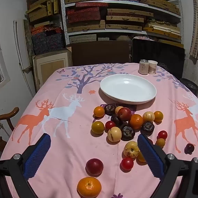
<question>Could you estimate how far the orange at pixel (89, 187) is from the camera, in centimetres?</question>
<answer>14.2 centimetres</answer>
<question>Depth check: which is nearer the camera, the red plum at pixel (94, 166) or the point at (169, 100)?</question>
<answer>the red plum at pixel (94, 166)</answer>
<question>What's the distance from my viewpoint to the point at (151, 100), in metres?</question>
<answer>0.411 metres</answer>
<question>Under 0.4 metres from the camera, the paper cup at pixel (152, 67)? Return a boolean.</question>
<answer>false</answer>
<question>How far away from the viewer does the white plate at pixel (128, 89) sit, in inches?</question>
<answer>19.2 inches</answer>
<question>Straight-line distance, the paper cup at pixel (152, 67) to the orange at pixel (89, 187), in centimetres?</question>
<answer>71.3 centimetres</answer>
